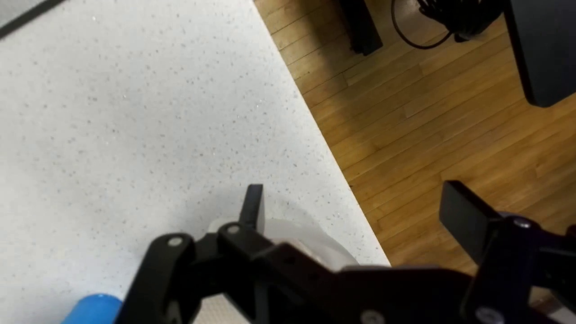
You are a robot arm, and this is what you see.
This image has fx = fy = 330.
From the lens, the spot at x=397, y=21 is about 1.10 meters away.
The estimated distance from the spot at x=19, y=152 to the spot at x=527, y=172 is 1.61 meters.
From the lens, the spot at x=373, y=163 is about 1.26 meters away.
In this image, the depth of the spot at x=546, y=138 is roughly 1.32 meters.
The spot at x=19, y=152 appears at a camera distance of 0.30 meters.
